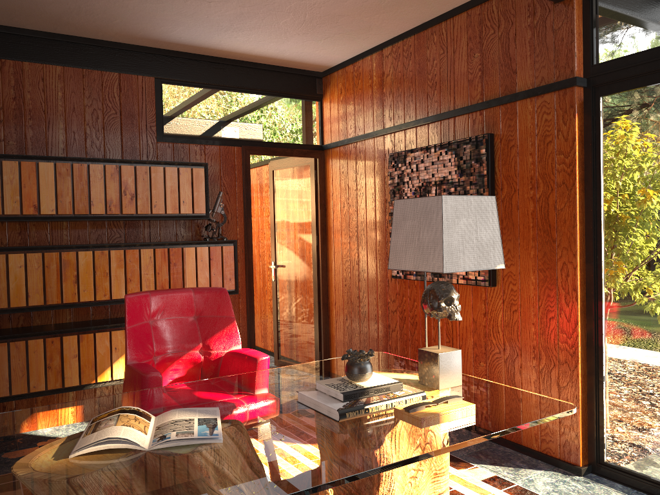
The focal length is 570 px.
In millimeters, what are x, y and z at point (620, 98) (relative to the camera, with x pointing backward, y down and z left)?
(-2699, -701, -1371)

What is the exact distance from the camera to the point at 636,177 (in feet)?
8.68

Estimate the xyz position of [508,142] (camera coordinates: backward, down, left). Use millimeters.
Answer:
(-3168, -584, -988)

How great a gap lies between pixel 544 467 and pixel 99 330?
2722 mm

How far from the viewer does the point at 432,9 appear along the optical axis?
347 centimetres

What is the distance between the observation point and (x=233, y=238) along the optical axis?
4.39 m

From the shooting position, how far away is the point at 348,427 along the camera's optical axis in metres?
1.78

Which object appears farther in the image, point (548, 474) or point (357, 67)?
point (357, 67)

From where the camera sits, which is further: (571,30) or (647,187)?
(571,30)

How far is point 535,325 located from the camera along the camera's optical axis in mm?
3056

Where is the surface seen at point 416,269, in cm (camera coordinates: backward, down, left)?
(-212, 8, -32)

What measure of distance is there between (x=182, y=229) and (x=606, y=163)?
9.24ft

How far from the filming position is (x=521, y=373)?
3.15 m

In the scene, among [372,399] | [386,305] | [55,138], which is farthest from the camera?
[386,305]

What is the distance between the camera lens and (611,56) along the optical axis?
2.73 m

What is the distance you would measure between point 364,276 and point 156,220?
1583 millimetres

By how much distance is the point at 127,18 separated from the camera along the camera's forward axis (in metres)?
3.49

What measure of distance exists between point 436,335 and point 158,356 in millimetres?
1749

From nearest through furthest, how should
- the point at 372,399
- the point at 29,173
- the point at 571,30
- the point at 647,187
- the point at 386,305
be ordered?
the point at 372,399
the point at 647,187
the point at 571,30
the point at 29,173
the point at 386,305

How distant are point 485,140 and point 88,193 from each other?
2.42 m

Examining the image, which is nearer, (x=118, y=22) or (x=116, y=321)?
(x=118, y=22)

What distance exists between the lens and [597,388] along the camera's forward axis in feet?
9.32

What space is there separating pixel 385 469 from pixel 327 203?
136 inches
